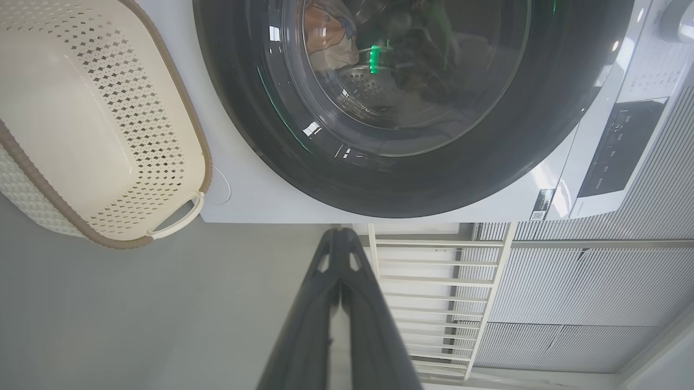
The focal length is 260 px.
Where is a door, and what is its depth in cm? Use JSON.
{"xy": [244, 108], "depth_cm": 34.2}
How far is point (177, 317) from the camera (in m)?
0.503
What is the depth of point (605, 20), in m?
0.238
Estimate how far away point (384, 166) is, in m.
0.377
